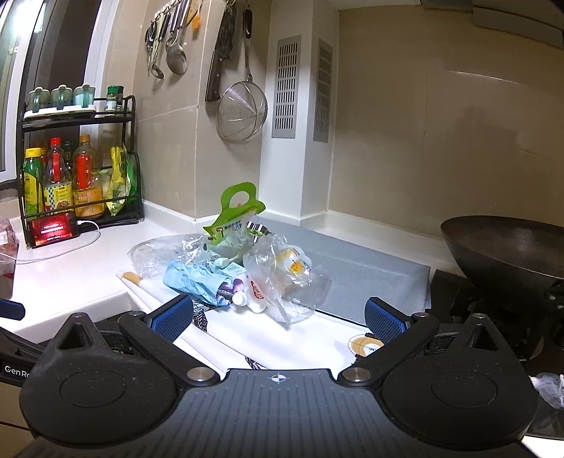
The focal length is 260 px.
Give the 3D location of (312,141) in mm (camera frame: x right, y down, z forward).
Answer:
(79, -247, 660)

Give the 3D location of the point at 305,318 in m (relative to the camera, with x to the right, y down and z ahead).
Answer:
(0.033, 0.117, 0.358)

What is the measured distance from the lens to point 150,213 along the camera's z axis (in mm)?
758

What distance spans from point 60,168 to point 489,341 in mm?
865

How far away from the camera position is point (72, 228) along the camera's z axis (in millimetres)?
581

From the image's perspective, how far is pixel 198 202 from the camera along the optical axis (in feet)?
2.01

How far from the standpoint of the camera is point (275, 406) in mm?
46

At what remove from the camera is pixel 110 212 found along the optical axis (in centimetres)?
69.7

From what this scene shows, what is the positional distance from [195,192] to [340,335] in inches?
17.97

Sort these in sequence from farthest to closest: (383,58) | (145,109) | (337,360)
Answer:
(145,109) > (383,58) > (337,360)

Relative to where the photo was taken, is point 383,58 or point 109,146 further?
point 109,146

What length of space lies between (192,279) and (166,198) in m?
0.43

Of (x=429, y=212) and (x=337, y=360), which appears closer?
(x=337, y=360)

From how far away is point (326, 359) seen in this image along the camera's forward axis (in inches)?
11.10

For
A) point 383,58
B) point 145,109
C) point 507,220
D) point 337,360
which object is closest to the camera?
point 337,360

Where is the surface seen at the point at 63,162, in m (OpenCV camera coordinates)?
(-0.622, -0.208, 0.540)

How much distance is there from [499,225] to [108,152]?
1.18 meters

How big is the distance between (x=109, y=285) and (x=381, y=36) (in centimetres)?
89.5

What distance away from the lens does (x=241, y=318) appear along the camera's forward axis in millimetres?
342

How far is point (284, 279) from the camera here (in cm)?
41.3

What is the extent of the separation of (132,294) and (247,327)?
20.9cm

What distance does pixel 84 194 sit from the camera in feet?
1.99

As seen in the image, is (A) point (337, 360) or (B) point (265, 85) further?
(B) point (265, 85)
